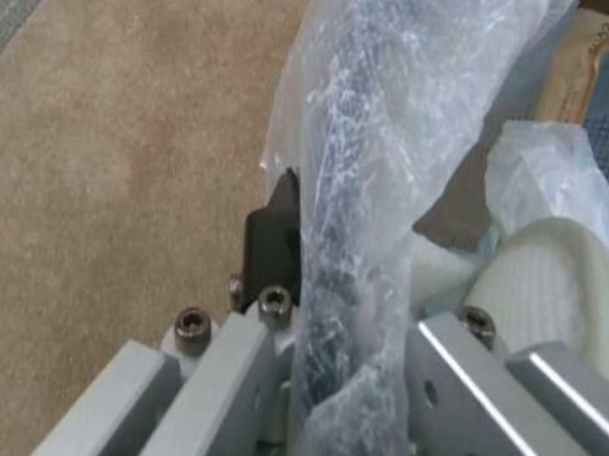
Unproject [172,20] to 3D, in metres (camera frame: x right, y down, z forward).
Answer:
(-0.198, -0.233, 0.589)

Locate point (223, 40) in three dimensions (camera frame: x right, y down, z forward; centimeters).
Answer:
(-11.9, -20.7, 58.5)

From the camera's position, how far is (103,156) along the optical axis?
1.563ft

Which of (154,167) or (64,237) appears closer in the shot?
(64,237)

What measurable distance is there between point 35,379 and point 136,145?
22.7cm

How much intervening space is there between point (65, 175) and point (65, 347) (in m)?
0.162

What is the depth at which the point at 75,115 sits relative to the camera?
0.495 metres

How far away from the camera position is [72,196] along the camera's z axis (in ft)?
1.471

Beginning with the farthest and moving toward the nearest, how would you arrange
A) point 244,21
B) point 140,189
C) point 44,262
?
point 244,21 → point 140,189 → point 44,262

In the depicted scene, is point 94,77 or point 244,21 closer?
point 94,77

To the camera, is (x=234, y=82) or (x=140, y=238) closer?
(x=140, y=238)

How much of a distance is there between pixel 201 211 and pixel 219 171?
0.157 feet

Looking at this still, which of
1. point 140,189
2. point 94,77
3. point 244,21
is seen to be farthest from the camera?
point 244,21

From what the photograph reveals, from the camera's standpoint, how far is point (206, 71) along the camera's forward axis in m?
0.555

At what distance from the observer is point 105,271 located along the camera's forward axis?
0.420 metres

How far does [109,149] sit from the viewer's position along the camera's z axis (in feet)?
1.578

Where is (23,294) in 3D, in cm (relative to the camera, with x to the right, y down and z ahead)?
(-28.9, 5.2, 39.6)

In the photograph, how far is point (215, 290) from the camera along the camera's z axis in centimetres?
43.0

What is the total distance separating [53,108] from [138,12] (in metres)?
0.174

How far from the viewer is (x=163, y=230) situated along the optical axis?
44.9 cm

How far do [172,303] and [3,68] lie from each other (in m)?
0.360

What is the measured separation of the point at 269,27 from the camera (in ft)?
2.001

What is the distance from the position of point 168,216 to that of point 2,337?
186 mm
